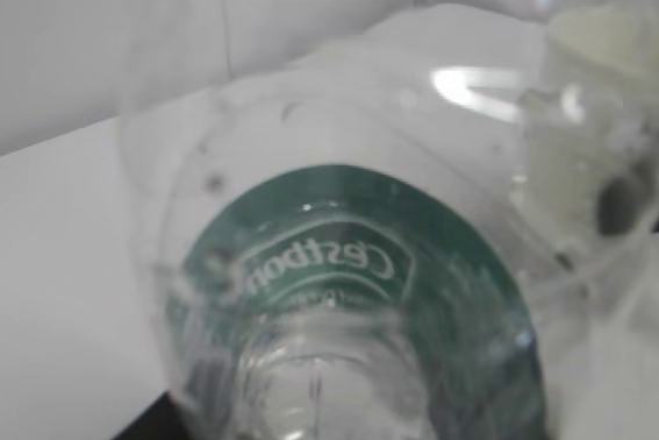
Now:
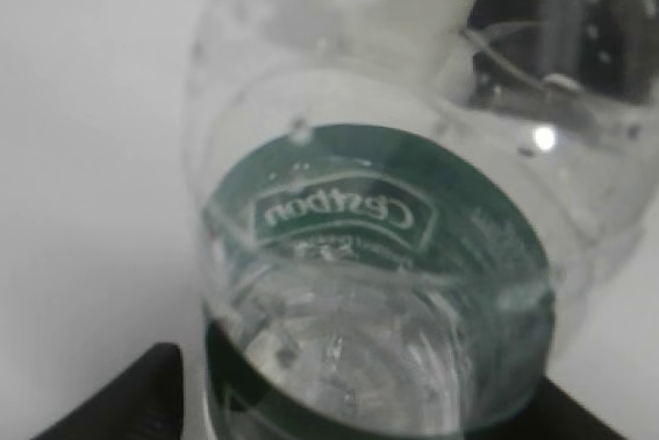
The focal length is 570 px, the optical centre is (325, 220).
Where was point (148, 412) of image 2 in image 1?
on the gripper
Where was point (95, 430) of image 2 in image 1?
on the gripper
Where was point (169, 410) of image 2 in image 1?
on the gripper
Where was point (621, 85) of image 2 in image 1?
out of view
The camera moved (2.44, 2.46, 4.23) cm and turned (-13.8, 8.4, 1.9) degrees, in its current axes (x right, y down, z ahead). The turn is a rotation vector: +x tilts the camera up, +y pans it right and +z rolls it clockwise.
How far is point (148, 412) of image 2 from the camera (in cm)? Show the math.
Same point in image 1: it moves with the camera, so can't triangulate
Depth ≈ 9.1 cm
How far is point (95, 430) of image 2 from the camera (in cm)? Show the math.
Same point in image 1: it moves with the camera, so can't triangulate
Depth ≈ 8.3 cm
